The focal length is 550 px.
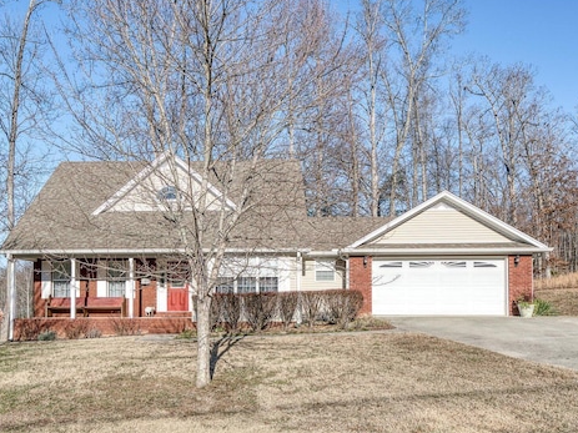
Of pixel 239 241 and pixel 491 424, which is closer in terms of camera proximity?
pixel 491 424

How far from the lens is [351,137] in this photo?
423 inches

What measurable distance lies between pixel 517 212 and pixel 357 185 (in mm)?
19046

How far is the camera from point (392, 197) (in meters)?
31.1

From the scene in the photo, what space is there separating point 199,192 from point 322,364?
3896 millimetres

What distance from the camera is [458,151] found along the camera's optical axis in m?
40.4

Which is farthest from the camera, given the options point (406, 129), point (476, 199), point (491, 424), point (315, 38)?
point (476, 199)

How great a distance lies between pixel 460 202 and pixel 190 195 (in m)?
13.5

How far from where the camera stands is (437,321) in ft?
54.4

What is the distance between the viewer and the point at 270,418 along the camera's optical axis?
21.9 feet

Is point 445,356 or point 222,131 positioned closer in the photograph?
point 222,131

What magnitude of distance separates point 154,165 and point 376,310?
12.4 m

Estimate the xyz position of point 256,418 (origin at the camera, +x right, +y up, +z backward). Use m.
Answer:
(-0.40, -2.47, -6.68)

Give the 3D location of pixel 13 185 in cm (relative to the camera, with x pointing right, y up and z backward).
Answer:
(-939, 107, -1830)

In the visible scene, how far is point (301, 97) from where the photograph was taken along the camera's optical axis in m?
7.97

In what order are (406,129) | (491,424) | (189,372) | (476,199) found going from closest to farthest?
1. (491,424)
2. (189,372)
3. (406,129)
4. (476,199)

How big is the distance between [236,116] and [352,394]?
4225 millimetres

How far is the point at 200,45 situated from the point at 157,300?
462 inches

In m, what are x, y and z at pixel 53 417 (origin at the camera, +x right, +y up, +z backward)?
(-2.97, -2.53, -6.74)

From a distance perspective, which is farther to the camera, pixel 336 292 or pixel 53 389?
pixel 336 292

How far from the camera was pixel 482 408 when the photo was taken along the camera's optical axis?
703cm

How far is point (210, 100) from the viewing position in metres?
7.73

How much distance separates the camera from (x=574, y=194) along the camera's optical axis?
35.6m
